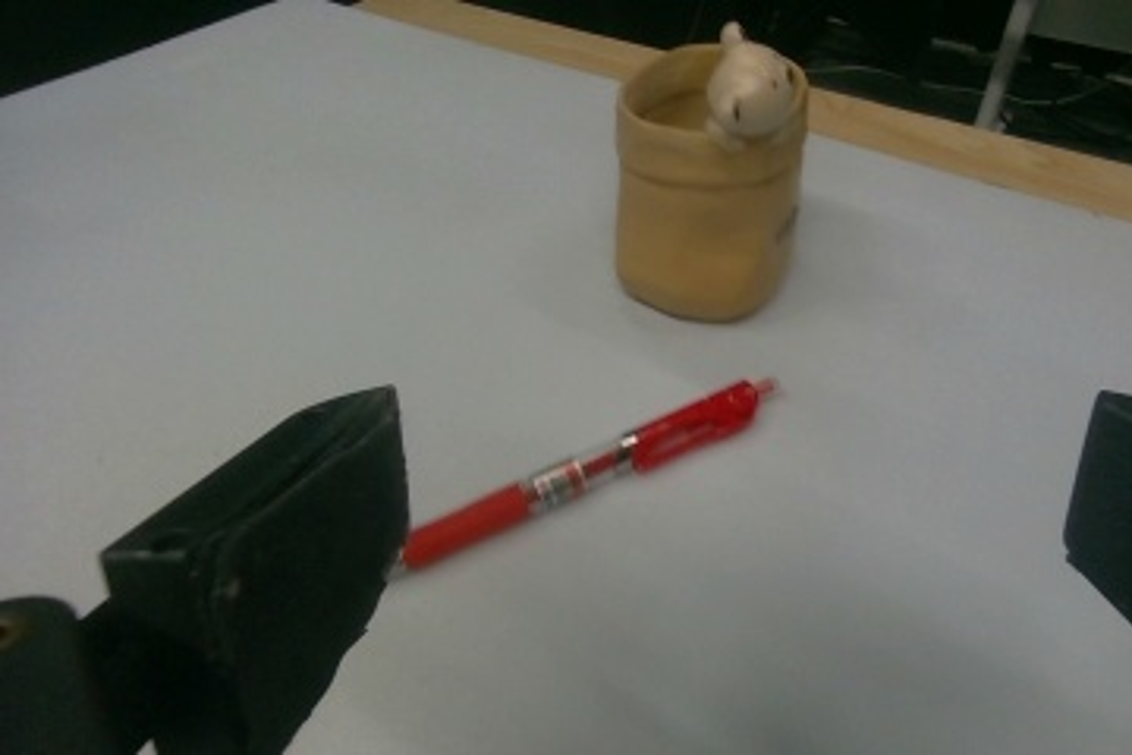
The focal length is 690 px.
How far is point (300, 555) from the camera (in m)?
0.064
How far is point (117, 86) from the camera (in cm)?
44.7
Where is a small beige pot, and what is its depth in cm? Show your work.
Pixel: (705, 218)
Edge pixels: (621, 182), (797, 182)
Apparent span = 797 - 621 = 176 px
Real span ≈ 6.4 cm
Distance = focal length · real span / apparent span = 690 · 6.4 / 176 = 25.1 cm
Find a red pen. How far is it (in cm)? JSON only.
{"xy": [715, 416], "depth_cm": 23.3}
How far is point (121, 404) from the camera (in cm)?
25.2
